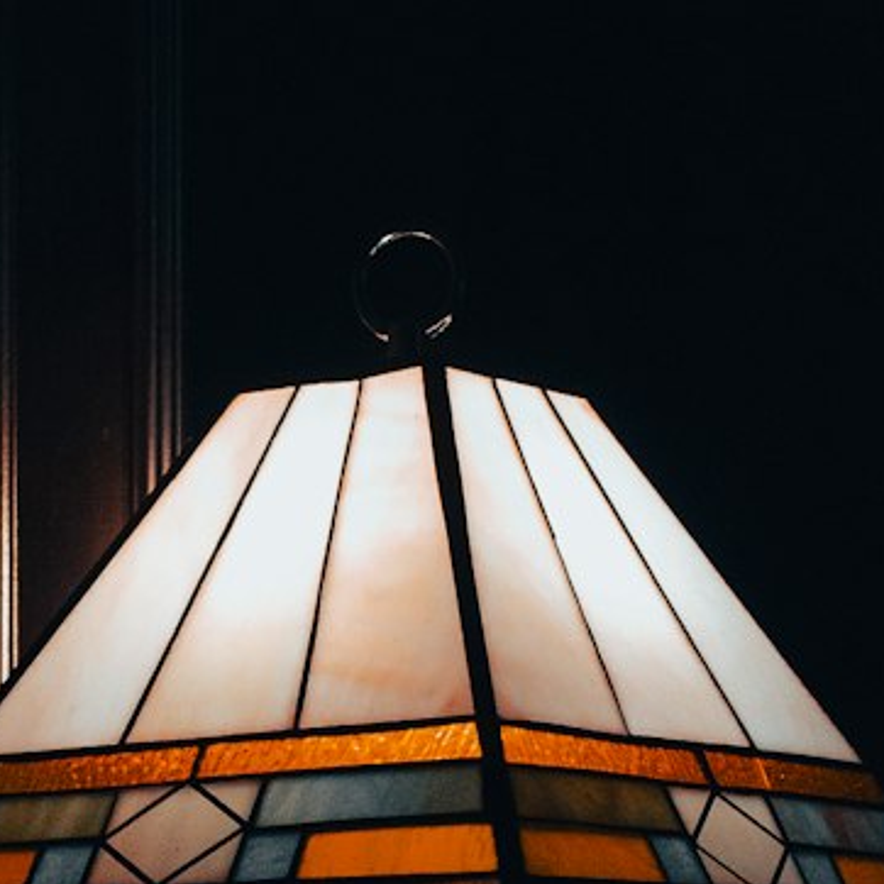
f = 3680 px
In this image, the depth of the orange glass tile at 345,748 is roughly 0.92 m.
Relative to the camera, the white glass panel at 135,594 sits at a depth of 1.01 m.
The straight-line distance between the white glass panel at 135,594 and the orange glass tile at 345,748 is 0.12 m.
Measured from the camera, the farther of pixel 311,680 and pixel 269,333 is pixel 269,333.
The depth of pixel 811,150 is 1.28 m.
Taking depth into account, pixel 279,616 and pixel 811,150 are 0.41 m apart.
From the viewpoint of this photo, pixel 279,616 is 0.96 m away.
